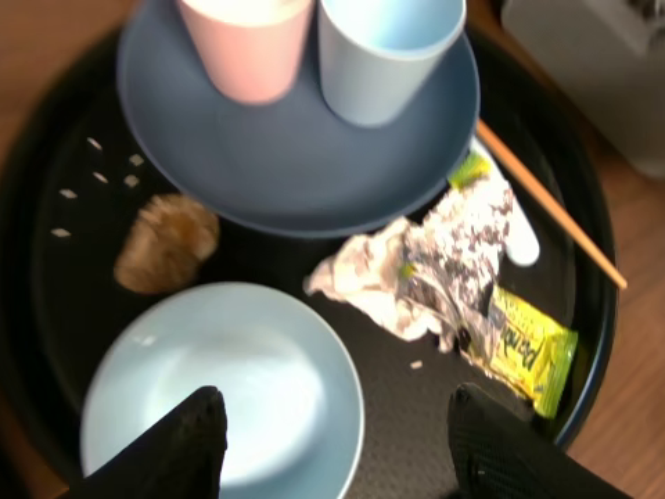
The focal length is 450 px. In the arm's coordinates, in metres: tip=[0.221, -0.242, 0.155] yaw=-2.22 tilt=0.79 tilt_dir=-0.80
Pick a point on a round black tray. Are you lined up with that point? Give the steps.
Round black tray: at (60, 309)
Spot straight below the gripper: (295, 404)
Offset right in the picture ≈ -0.127 m
Offset up in the picture ≈ 0.047 m
Picture right, in the arm's axes = (cos(yaw), sin(yaw)) = (cos(-2.22), sin(-2.22)) = (-0.605, -0.797)
Picture up, in the arm's axes = (-sin(yaw), cos(yaw)) = (0.797, -0.605)
Move = offset right * picture right + offset up * picture up = -0.127 * (-0.605, -0.797) + 0.047 * (0.797, -0.605) = (0.114, 0.073) m
Goal = tip + move = (0.221, -0.242) + (0.114, 0.073) = (0.335, -0.169) m
Length of the move = sqrt(0.114^2 + 0.073^2) = 0.135 m
Lined up (within 0.02 m)? 0.135 >= 0.02, so no
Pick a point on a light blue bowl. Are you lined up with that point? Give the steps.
Light blue bowl: at (232, 337)
Spot straight below the gripper: (295, 404)
Offset right in the picture ≈ -0.033 m
Offset up in the picture ≈ 0.032 m
Picture right, in the arm's axes = (cos(yaw), sin(yaw)) = (cos(-2.22), sin(-2.22)) = (-0.605, -0.797)
Picture up, in the arm's axes = (-sin(yaw), cos(yaw)) = (0.797, -0.605)
Move = offset right * picture right + offset up * picture up = -0.033 * (-0.605, -0.797) + 0.032 * (0.797, -0.605) = (0.045, 0.007) m
Goal = tip + move = (0.221, -0.242) + (0.045, 0.007) = (0.266, -0.235) m
Length of the move = sqrt(0.045^2 + 0.007^2) = 0.046 m
Lined up (within 0.02 m)? 0.046 >= 0.02, so no
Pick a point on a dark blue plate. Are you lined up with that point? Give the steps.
Dark blue plate: at (297, 173)
Spot straight below the gripper: (295, 404)
Offset right in the picture ≈ -0.003 m
Offset up in the picture ≈ 0.135 m
Picture right, in the arm's axes = (cos(yaw), sin(yaw)) = (cos(-2.22), sin(-2.22)) = (-0.605, -0.797)
Picture up, in the arm's axes = (-sin(yaw), cos(yaw)) = (0.797, -0.605)
Move = offset right * picture right + offset up * picture up = -0.003 * (-0.605, -0.797) + 0.135 * (0.797, -0.605) = (0.109, -0.079) m
Goal = tip + move = (0.221, -0.242) + (0.109, -0.079) = (0.330, -0.321) m
Length of the move = sqrt(0.109^2 + (-0.079)^2) = 0.135 m
Lined up (within 0.02 m)? 0.135 >= 0.02, so no
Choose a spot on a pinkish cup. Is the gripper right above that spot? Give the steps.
Pinkish cup: at (247, 32)
Spot straight below the gripper: (295, 404)
Offset right in the picture ≈ -0.033 m
Offset up in the picture ≈ 0.172 m
Picture right, in the arm's axes = (cos(yaw), sin(yaw)) = (cos(-2.22), sin(-2.22)) = (-0.605, -0.797)
Picture up, in the arm's axes = (-sin(yaw), cos(yaw)) = (0.797, -0.605)
Move = offset right * picture right + offset up * picture up = -0.033 * (-0.605, -0.797) + 0.172 * (0.797, -0.605) = (0.157, -0.078) m
Goal = tip + move = (0.221, -0.242) + (0.157, -0.078) = (0.378, -0.320) m
Length of the move = sqrt(0.157^2 + (-0.078)^2) = 0.175 m
Lined up (within 0.02 m)? 0.175 >= 0.02, so no
